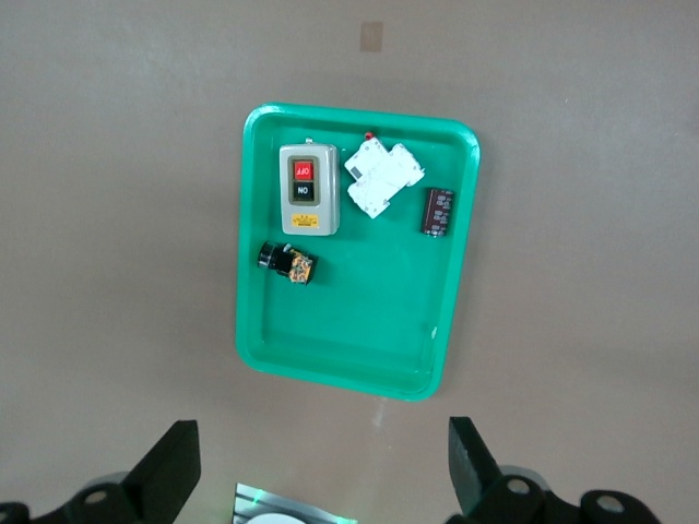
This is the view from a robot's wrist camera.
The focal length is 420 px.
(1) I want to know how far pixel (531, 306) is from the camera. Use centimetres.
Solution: Its depth is about 49.5 centimetres.
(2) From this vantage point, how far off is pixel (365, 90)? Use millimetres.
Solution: 468 millimetres.
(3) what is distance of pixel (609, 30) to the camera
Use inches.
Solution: 16.2 inches, roughly.
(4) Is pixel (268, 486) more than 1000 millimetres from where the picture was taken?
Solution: No.
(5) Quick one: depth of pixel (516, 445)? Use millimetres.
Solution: 546 millimetres.
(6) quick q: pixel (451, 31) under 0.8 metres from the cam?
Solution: Yes.
